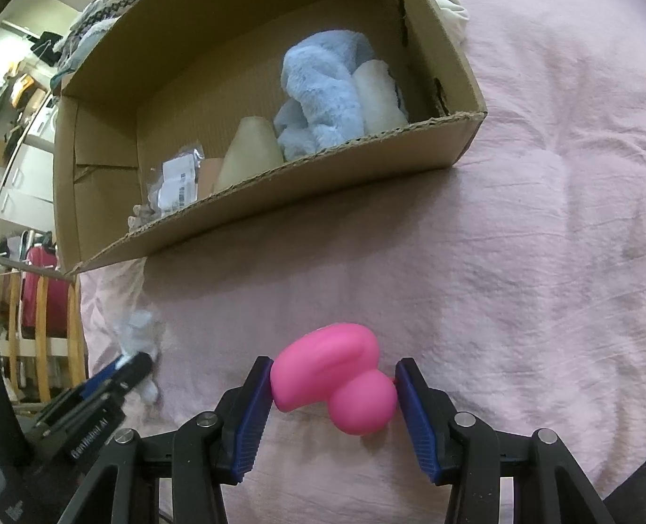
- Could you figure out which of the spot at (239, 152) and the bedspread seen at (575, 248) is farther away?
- the spot at (239, 152)
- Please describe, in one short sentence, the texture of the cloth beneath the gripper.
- The cloth has a wrinkled, creased texture.
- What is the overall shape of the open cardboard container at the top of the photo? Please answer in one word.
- Rectangular
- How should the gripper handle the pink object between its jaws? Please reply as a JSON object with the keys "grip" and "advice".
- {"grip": "gentle", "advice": "Close both jaws evenly around the object and confirm that it is secure before lifting."}
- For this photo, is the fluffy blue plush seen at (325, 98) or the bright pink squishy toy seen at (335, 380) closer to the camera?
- the bright pink squishy toy
